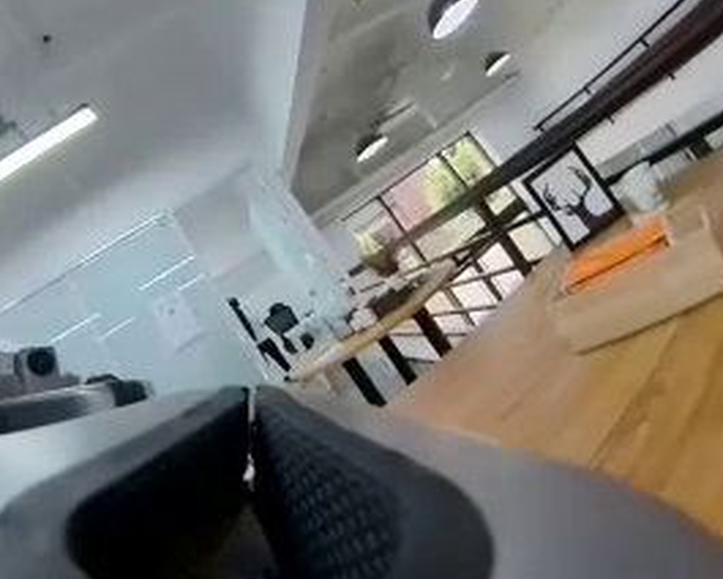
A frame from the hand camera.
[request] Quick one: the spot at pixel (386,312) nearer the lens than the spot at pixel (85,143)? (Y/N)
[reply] Y
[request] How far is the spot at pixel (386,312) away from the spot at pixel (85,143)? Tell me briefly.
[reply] Close to 3.48 meters.
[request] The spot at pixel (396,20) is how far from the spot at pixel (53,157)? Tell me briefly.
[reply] Estimated: 4.47 meters.
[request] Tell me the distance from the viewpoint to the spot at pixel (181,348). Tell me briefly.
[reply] Roughly 3.55 meters from the viewpoint.
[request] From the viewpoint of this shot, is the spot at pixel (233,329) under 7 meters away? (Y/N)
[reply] Y
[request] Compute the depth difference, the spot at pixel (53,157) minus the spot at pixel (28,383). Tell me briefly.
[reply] The spot at pixel (53,157) is farther by 2.99 meters.
